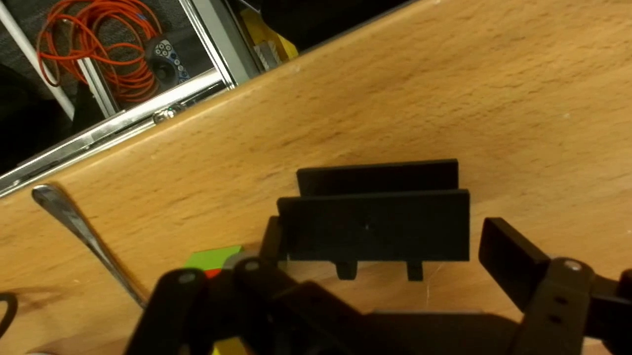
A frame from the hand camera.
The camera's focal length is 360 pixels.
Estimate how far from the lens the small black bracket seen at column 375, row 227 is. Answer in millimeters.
156 millimeters
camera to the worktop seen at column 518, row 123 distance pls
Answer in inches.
6.4 inches
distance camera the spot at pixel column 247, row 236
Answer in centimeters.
20.2 centimeters
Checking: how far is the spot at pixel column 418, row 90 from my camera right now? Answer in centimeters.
16.1 centimeters
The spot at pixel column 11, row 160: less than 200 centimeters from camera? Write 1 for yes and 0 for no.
1
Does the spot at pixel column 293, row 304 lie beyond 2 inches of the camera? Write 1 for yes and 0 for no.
1
